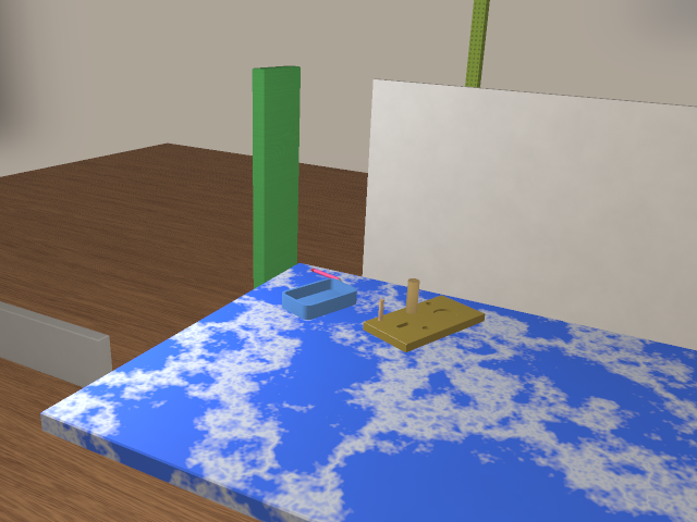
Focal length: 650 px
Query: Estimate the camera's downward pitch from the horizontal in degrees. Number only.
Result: 20
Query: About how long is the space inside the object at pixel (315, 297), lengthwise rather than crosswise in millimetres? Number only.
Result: 116
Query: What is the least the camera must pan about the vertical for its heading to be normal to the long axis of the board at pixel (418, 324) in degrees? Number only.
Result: 41
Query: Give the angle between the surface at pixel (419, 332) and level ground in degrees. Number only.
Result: 3
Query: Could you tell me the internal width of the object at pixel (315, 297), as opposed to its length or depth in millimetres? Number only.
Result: 69
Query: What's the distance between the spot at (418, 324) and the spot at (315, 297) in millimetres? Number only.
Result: 216
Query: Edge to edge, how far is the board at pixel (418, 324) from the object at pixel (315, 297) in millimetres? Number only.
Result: 83
